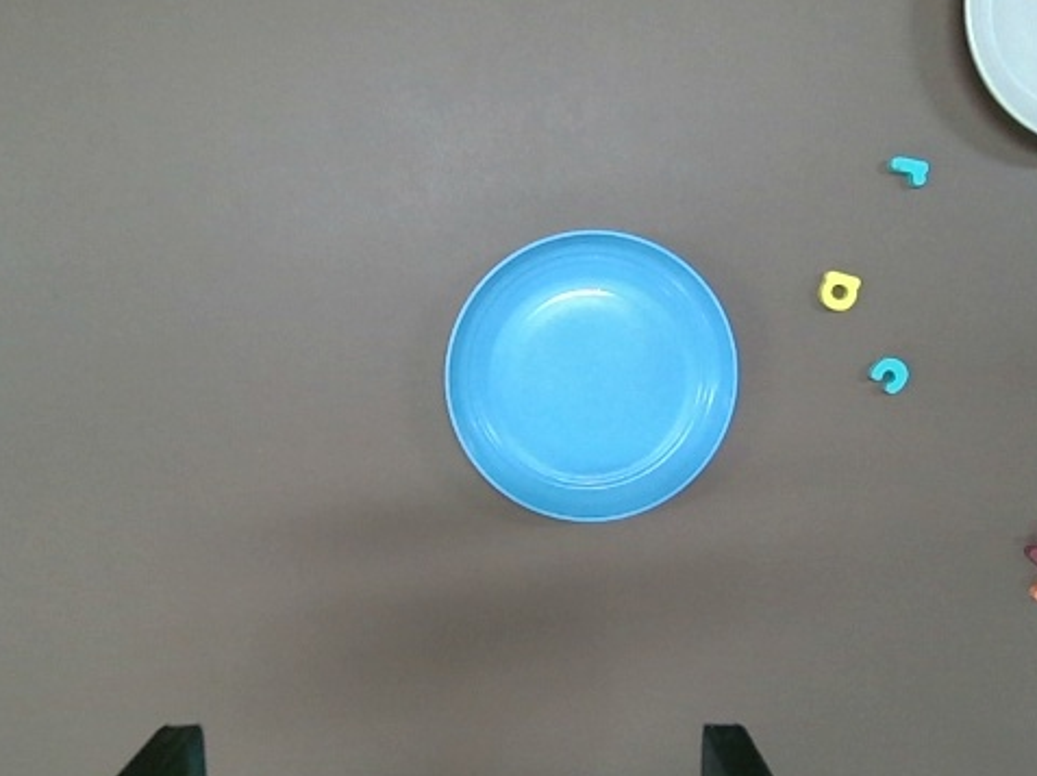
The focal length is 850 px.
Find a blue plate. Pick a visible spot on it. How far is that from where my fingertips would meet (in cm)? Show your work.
Where the fingertips would meet: pixel (456, 743), depth ≈ 16.4 cm
Blue plate: pixel (592, 366), depth ≈ 58.3 cm
Ahead = object depth − fingertip depth = 58.3 − 16.4 = 41.9 cm
Right of the fingertips ≈ 6.8 cm
Down from the fingertips ≈ -10.2 cm
Straight-line distance = √(ahead² + right² + down²) = √(41.9² + 6.8² + (-10.2)²) = 43.7 cm
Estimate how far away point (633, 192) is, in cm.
57.4
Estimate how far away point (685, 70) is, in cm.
56.1
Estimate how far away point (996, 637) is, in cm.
62.4
